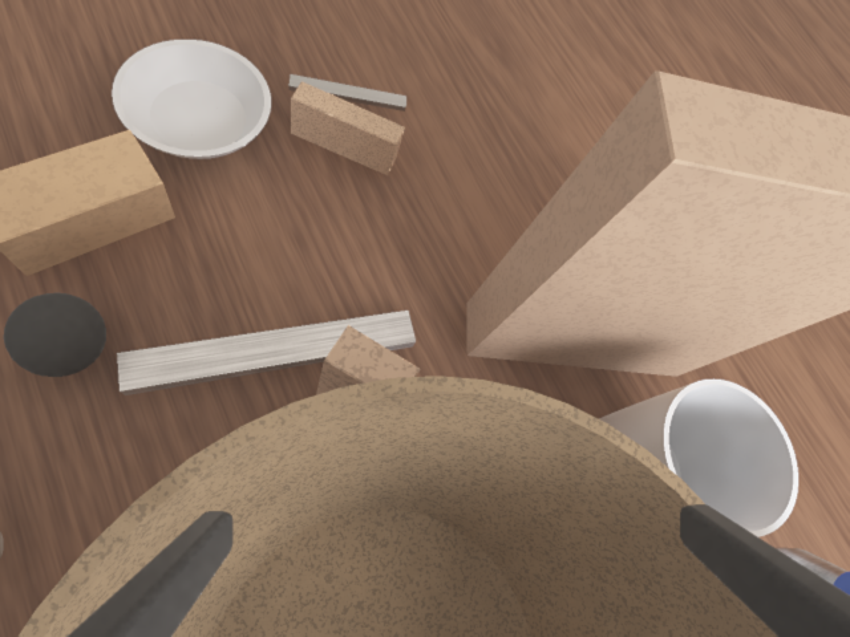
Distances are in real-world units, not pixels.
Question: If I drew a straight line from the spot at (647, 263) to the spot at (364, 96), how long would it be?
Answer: 245 mm

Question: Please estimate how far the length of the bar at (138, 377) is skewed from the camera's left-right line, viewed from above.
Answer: 14°

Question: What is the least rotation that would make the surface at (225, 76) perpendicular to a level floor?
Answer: 39°

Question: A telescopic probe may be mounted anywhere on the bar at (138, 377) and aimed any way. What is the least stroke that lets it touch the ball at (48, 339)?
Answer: 6 mm

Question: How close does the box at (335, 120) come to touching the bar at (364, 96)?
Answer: 21 mm

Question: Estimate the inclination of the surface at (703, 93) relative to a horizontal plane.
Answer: 0°

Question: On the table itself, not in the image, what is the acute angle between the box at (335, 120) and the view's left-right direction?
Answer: 19°

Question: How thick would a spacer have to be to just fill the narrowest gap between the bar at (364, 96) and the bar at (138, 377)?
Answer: 157 mm

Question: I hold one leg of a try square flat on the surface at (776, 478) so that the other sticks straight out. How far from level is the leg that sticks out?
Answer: 0°

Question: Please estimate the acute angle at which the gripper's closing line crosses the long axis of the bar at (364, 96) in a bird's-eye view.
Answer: 1°

